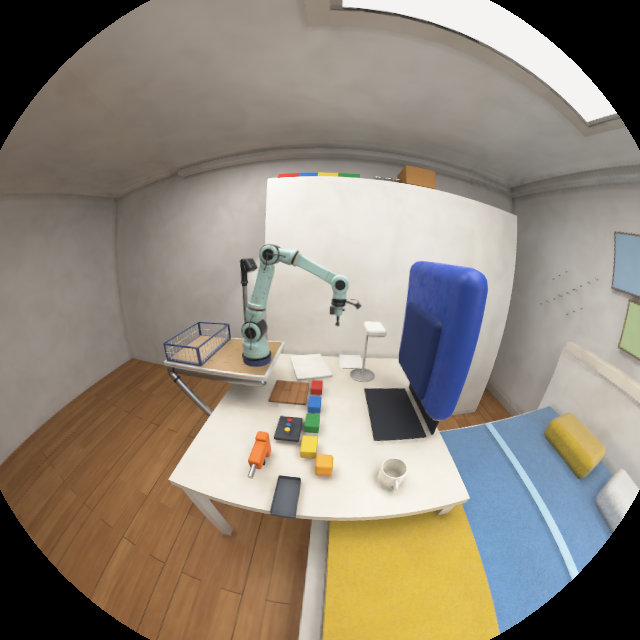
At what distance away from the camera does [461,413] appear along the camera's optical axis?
1.967 m

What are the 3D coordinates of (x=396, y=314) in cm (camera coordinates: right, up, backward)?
(61.5, 4.4, -168.4)

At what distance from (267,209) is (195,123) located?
3.398 feet

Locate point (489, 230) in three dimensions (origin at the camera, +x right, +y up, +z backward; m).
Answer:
(1.489, 0.786, -1.399)

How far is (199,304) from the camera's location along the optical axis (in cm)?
241.9

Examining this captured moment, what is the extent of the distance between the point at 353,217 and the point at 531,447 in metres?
2.099

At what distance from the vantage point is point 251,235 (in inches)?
84.61

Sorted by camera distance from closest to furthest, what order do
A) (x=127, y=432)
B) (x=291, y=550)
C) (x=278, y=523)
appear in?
(x=291, y=550), (x=278, y=523), (x=127, y=432)

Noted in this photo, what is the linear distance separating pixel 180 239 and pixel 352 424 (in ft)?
8.821

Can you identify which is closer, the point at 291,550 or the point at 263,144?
the point at 291,550

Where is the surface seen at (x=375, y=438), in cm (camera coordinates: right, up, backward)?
(26.5, -56.5, -91.4)

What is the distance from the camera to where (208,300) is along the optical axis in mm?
2396

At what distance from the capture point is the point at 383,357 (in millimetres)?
1802

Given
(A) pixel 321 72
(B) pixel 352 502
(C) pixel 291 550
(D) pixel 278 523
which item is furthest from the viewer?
(D) pixel 278 523

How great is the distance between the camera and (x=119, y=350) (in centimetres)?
249.9

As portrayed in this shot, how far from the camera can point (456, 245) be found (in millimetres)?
1477

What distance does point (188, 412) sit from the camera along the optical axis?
191.7 centimetres

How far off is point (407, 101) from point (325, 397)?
2.039 metres

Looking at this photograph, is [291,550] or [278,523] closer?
[291,550]

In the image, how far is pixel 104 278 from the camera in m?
2.116

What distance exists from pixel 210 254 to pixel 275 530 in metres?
2.668

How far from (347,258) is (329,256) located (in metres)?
0.135
